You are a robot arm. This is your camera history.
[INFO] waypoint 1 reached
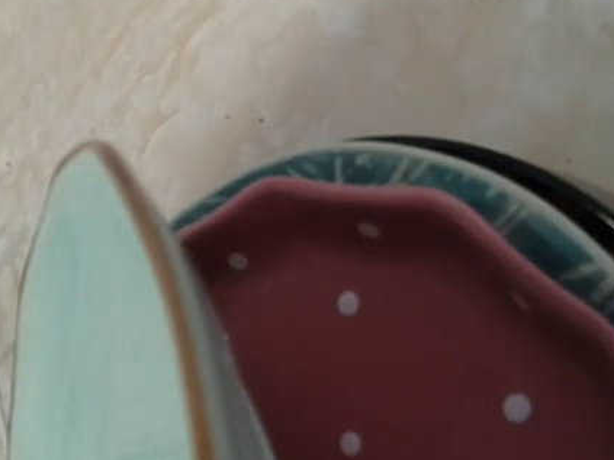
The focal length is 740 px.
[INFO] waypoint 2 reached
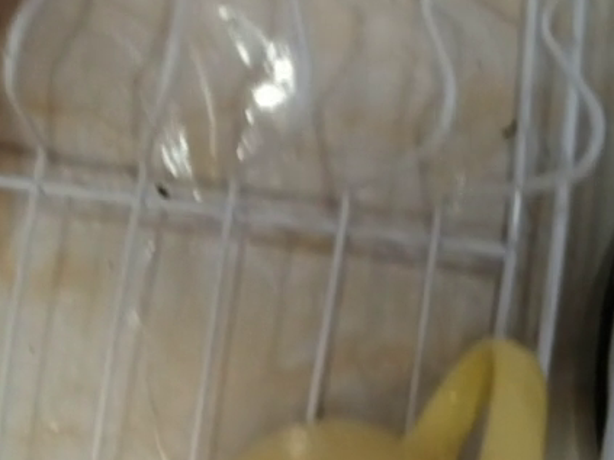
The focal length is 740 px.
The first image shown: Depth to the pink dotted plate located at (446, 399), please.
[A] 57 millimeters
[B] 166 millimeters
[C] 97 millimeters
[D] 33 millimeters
[B]

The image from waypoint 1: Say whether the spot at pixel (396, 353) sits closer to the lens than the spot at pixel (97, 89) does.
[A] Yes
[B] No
[A]

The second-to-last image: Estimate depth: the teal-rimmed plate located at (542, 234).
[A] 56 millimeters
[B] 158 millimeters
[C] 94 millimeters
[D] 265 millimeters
[B]

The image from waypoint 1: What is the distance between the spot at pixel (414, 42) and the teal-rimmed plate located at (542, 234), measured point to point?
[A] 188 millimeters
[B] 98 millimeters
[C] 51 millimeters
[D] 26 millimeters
[B]

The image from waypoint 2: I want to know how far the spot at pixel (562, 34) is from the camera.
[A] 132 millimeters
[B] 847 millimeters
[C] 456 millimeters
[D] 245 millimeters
[D]

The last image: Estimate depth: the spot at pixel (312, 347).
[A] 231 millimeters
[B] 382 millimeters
[A]

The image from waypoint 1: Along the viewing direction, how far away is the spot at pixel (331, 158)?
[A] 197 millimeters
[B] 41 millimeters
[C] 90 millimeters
[A]

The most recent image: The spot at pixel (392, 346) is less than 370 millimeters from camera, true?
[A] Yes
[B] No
[A]

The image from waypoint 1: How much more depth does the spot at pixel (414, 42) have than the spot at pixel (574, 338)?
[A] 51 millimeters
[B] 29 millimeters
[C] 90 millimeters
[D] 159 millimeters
[C]

